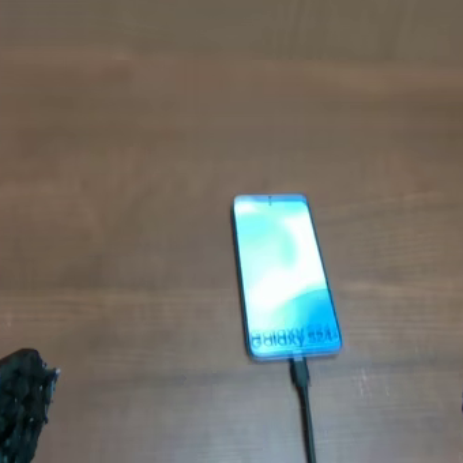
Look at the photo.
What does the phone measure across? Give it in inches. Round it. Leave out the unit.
3
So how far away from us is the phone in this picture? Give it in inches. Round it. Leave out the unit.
14
